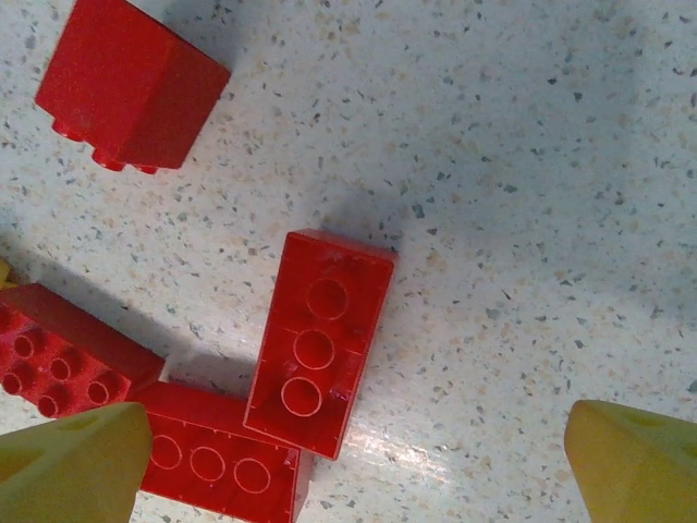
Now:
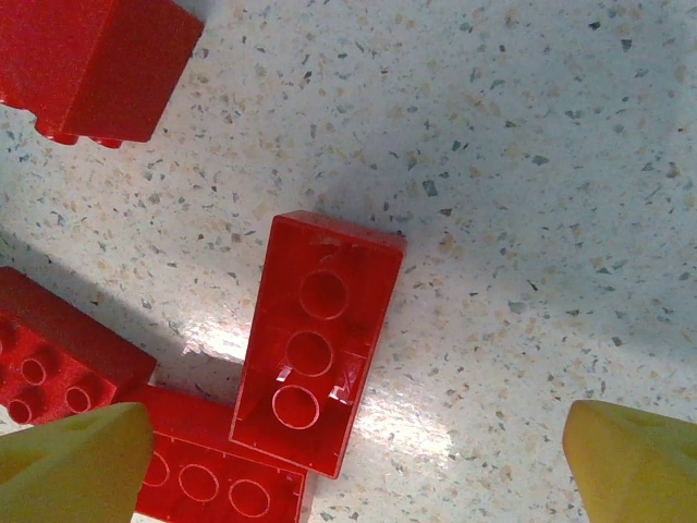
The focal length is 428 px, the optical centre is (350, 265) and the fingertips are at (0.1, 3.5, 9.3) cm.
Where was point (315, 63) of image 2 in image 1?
[323, 106]
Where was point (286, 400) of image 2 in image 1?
[293, 390]
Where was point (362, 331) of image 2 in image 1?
[360, 331]
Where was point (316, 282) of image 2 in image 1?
[321, 288]
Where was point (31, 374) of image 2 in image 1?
[57, 372]
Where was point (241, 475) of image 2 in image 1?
[244, 455]
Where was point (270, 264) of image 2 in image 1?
[283, 272]
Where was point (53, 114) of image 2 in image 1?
[108, 147]
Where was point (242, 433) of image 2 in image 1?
[254, 419]
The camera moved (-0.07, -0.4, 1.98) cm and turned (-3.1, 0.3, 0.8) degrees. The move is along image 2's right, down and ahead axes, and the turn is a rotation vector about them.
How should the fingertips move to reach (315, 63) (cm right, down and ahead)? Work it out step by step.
In image 1: (323, 106)
Lens distortion: small, but the parallax is too slight for a reliable depth
Depth by eye ≈ 11.3 cm
Right of the camera = (x - centre x) × depth / focal length = (315 - 350) × 11.3 / 428 = -0.9 cm
Down from the camera = (y - centre y) × depth / focal length = (63 - 265) × 11.3 / 428 = -5.3 cm
From the fingertips = (right, down, depth) - fingertips = (-0.9, -5.3, 11.3) - (0.1, 3.5, 9.3) = (-1.0, -8.8, 2.0) cm
Would the fingertips close on that exact spot? no
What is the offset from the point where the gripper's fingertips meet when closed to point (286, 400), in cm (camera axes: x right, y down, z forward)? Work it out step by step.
In image 1: (293, 390)
Lens distortion: small
Corrected for the turn = (293, 390) rotated by (3.1, -0.3, -0.8) degrees = (293, 366)
Shift in y = 366 - 400 = -34 px
Pixels from centre = 366 - 265 = 101 px
Depth = (focal length × move down - pixels from centre × move ahead) / shift = (428 × (-0.4) - 101 × 1.98) / (-34) = (-171.2 - 199.98) / (-34) = -371.18 / (-34) = 10.9 cm
Right of the camera = (x - centre x) × depth / focal length = (286 - 350) × 10.9 / 428 = -1.6 cm
Down from the camera = (y - centre y) × depth / focal length = (400 - 265) × 10.9 / 428 = 3.4 cm
From the fingertips = (right, down, depth) - fingertips = (-1.6, 3.4, 10.9) - (0.1, 3.5, 9.3) = (-1.7, -0.1, 1.6) cm
Would the fingertips close on that exact spot? maybe
